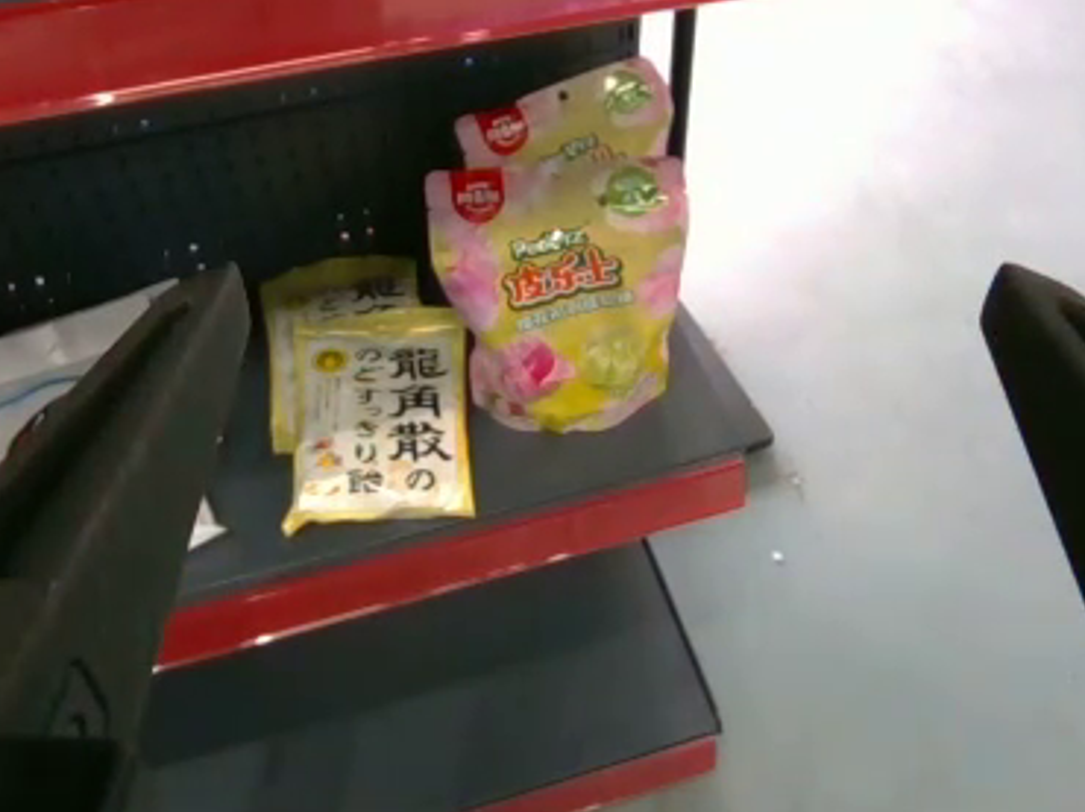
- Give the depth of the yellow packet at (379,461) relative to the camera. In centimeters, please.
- Approximately 69.3 cm.
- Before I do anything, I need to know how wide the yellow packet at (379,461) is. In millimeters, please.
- Looks like 121 mm.
